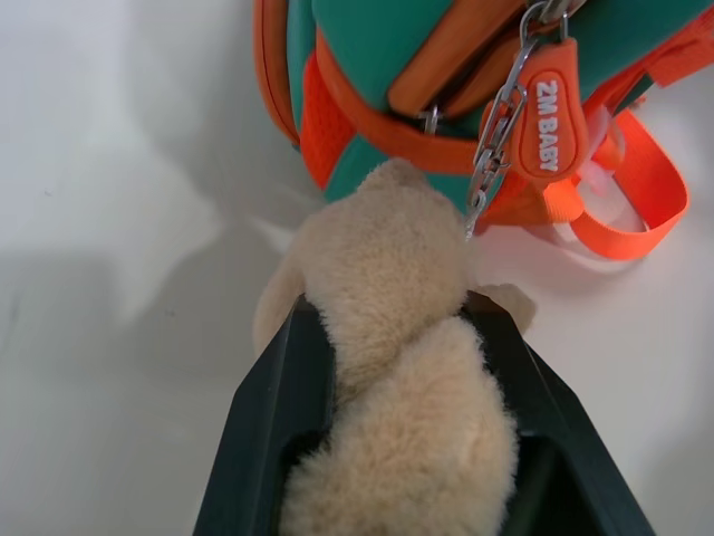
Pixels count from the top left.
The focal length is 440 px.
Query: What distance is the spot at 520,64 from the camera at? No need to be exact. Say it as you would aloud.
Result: Seventy-six millimetres
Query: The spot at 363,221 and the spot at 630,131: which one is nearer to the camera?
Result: The spot at 363,221
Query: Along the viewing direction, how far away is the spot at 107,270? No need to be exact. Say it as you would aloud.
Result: One hundred seventy-one millimetres
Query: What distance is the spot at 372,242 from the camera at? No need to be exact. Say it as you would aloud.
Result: Seventy-three millimetres
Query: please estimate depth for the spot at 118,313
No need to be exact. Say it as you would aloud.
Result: One hundred sixty-five millimetres
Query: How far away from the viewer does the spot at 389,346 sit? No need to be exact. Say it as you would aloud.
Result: Sixty-five millimetres
